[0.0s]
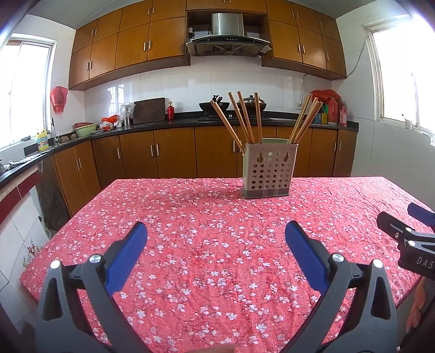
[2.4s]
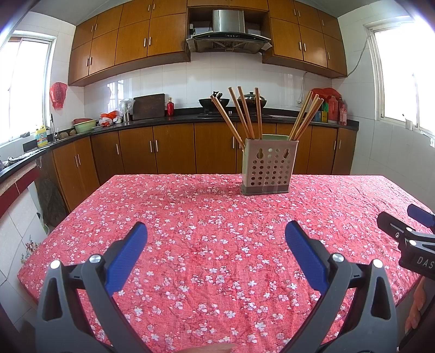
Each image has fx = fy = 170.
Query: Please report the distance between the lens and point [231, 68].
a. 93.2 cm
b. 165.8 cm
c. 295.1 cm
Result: b.
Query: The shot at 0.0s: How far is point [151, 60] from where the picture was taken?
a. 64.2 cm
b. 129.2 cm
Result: b.
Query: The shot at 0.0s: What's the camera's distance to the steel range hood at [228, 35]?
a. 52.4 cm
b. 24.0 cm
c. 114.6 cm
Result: c.
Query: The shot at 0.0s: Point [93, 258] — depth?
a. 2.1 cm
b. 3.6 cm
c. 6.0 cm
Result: c.
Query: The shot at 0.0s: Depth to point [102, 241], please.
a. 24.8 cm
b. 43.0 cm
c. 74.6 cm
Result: a.
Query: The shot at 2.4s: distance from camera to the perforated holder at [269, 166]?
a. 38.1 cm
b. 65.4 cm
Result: a.
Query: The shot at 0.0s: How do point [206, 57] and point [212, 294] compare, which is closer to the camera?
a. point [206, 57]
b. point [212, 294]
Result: b.
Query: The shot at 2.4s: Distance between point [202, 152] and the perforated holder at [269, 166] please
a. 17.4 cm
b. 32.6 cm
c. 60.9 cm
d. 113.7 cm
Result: d.
